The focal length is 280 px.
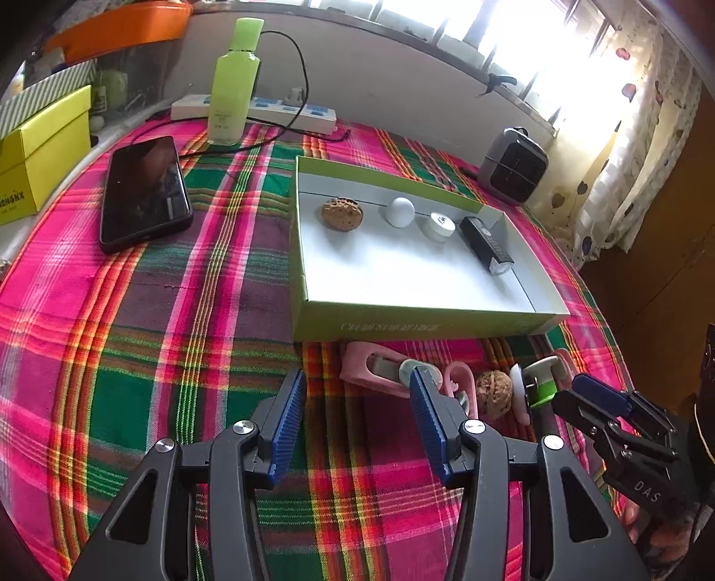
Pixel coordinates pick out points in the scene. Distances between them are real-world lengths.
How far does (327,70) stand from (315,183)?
0.405 metres

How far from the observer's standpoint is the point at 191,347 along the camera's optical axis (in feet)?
0.392

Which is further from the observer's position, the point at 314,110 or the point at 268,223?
the point at 314,110

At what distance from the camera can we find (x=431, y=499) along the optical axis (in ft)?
0.362

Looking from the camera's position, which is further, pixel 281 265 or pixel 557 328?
pixel 557 328

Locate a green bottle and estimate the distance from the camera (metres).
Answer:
[234, 82], 0.193 metres

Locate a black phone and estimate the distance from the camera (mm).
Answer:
(142, 192), 154 mm

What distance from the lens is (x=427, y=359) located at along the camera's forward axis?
0.162 metres

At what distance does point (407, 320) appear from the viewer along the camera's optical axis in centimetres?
14.1

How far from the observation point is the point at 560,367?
0.595 feet

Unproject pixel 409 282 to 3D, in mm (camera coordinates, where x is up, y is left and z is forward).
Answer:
(15, -38, 198)

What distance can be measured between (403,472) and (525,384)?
8.9 cm

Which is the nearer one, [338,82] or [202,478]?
[202,478]

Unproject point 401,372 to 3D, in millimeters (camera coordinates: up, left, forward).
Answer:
(-34, -22, 132)

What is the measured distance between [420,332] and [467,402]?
49 millimetres

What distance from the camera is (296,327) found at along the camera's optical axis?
13.1 centimetres

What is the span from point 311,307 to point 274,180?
0.544 ft

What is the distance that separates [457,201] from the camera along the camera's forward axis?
258 millimetres

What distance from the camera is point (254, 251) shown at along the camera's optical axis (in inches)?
6.65
